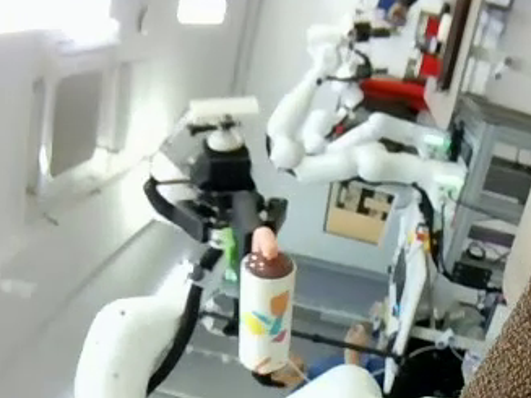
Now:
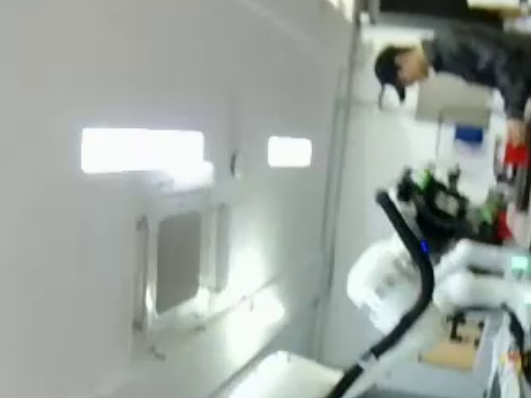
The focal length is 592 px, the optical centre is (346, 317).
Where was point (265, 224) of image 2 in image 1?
[171, 83]
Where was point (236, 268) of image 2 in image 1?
[137, 128]
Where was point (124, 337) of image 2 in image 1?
[16, 203]
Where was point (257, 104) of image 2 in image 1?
out of view
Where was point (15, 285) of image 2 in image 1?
out of view
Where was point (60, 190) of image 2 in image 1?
out of view
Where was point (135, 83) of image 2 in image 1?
out of view
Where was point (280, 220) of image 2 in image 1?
[187, 78]
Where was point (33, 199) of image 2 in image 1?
out of view
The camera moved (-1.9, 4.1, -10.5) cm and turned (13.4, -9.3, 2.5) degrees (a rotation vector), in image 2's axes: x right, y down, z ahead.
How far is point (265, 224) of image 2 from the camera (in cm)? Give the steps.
In image 1: (171, 83)
Lens distortion: too large to triangulate
Estimated depth ≈ 436.0 cm
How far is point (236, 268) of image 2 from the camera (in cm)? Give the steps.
In image 1: (137, 128)
Lens distortion: too large to triangulate
Estimated depth ≈ 394.8 cm
